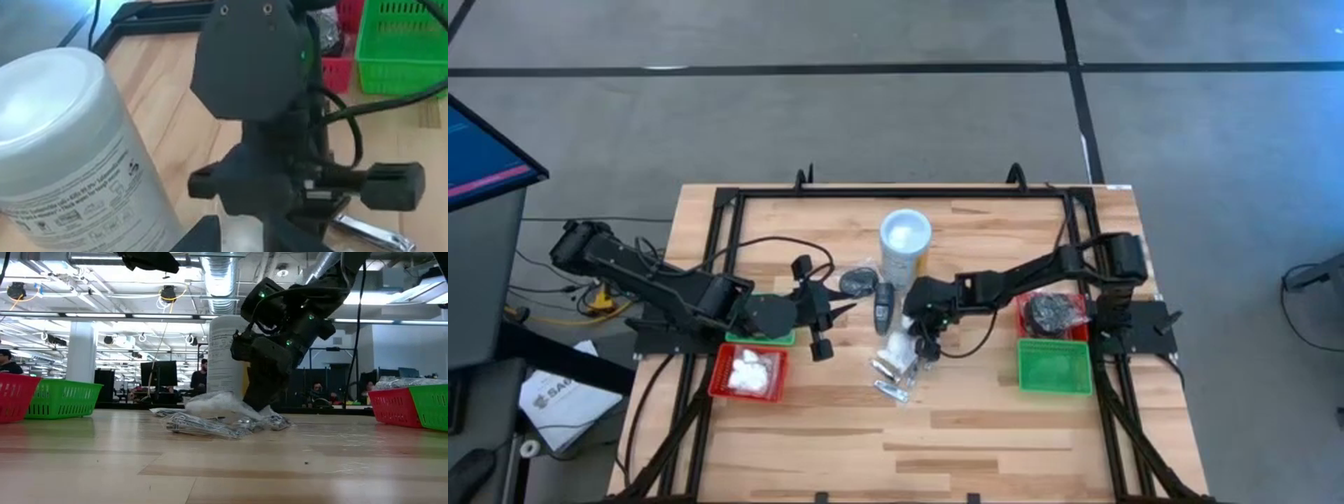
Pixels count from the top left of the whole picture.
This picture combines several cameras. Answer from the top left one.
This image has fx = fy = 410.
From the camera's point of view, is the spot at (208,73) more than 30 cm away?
no

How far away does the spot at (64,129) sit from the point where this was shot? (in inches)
8.4 in

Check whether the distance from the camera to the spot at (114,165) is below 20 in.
yes

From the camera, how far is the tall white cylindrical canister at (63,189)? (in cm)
22.5 cm

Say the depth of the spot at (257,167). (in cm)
25.7 cm

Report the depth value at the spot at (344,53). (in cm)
54.2 cm

